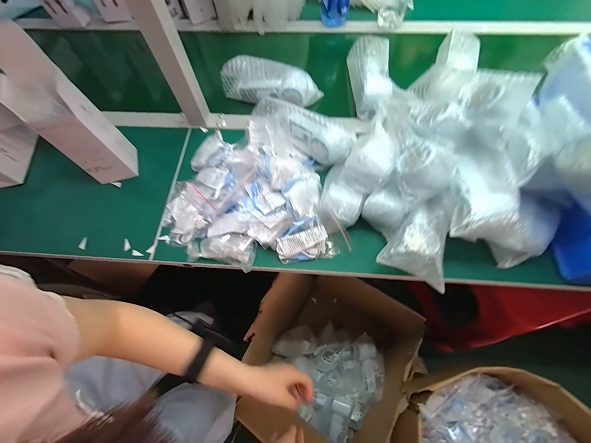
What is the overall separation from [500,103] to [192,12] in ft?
2.505

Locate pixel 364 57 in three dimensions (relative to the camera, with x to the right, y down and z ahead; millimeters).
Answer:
(149, -353, 571)

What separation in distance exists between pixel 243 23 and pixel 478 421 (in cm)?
119.9

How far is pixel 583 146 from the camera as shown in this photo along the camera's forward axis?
1.038ft

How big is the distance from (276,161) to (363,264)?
0.229 metres

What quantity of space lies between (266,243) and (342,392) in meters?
0.685

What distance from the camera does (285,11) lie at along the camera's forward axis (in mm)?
680

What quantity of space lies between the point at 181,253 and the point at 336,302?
779mm

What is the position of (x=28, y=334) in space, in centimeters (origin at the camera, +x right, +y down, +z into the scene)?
(-16.7, 7.1, 16.6)

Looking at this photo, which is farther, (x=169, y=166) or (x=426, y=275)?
(x=169, y=166)

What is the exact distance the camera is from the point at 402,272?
1.421 feet

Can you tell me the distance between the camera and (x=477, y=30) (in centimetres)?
68.9

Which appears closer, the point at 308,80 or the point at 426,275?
the point at 426,275

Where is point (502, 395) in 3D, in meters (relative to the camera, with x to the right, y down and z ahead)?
(0.596, 0.501, 0.763)

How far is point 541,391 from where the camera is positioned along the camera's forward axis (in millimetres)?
662

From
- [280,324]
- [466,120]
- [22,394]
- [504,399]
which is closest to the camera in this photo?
[22,394]

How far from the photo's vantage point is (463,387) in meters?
0.711

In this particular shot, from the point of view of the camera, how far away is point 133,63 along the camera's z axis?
0.840 meters

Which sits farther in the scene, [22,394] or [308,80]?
[308,80]

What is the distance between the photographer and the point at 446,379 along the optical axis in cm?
66.8

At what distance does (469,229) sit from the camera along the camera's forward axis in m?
0.350

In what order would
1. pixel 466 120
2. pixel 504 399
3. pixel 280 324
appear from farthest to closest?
pixel 280 324 > pixel 504 399 > pixel 466 120

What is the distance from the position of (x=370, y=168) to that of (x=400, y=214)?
9.2 cm
